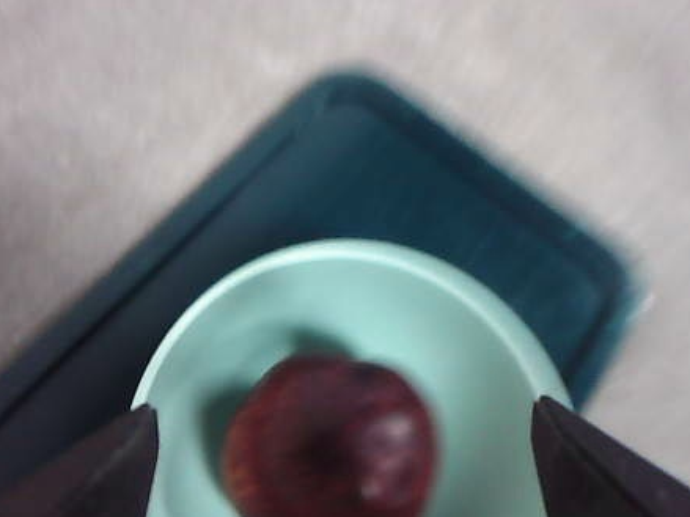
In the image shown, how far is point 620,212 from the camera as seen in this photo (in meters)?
0.307

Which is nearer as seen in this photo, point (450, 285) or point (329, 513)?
point (329, 513)

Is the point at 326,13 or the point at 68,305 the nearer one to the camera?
the point at 68,305

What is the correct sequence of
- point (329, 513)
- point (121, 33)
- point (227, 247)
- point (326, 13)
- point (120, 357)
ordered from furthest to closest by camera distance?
point (326, 13) > point (121, 33) > point (227, 247) > point (120, 357) > point (329, 513)

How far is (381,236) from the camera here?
11.09 inches

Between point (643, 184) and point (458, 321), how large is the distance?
0.465 feet

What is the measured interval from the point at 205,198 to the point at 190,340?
0.259 feet

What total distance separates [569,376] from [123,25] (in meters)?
0.232

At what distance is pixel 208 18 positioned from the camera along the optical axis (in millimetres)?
314

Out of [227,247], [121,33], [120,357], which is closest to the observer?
[120,357]

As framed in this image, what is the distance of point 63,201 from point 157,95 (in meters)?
0.060

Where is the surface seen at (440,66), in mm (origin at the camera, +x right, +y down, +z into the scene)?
(44, -87, 323)

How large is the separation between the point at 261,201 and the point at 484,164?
0.095 m

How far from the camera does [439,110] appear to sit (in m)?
0.313

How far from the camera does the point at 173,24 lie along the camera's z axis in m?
0.309

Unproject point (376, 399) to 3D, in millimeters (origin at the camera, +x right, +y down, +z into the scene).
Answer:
(9, 40, 199)

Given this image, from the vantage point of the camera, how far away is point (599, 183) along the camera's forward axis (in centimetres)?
31.2

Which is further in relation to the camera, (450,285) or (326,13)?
(326,13)

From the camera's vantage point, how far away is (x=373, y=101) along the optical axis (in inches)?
12.05

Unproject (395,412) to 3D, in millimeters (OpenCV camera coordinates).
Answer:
(14, 43, 199)

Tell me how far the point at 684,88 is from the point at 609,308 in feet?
0.429

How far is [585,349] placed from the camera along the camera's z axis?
0.275m

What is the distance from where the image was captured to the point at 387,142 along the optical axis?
299mm
